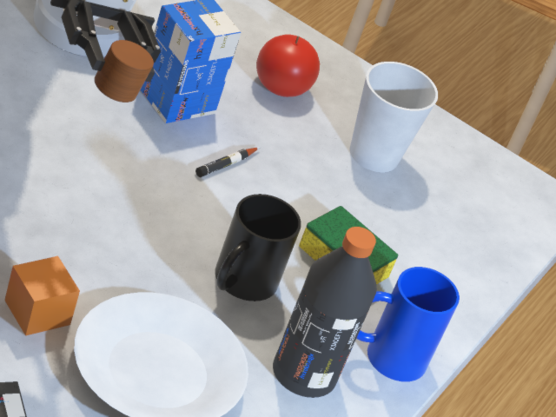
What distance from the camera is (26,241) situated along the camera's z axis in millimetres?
1873

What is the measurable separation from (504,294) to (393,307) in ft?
0.768

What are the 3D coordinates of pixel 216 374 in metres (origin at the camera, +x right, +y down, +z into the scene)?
(-0.062, 0.168, 1.796)

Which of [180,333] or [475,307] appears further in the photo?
[475,307]

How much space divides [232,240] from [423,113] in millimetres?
319

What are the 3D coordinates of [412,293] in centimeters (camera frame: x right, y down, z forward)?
(14.2, 8.9, 187.2)

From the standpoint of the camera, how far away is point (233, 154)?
80.70 inches

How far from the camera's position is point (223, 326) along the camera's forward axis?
182.9 centimetres

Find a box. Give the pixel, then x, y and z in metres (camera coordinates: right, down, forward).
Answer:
(191,59), at (-0.098, -0.169, 2.018)

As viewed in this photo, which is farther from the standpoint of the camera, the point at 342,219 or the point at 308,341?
the point at 342,219

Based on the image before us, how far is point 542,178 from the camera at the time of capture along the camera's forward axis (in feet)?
7.195

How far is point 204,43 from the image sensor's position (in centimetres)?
201.1

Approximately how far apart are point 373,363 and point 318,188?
0.890 feet

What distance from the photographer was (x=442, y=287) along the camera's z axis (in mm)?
1855

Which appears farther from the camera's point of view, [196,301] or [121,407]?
[196,301]

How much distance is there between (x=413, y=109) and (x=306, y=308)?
44.2 centimetres

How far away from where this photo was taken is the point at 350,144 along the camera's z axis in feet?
6.995

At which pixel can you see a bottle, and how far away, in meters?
[327, 317], 1.742 meters

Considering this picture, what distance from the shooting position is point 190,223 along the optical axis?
1.962 metres
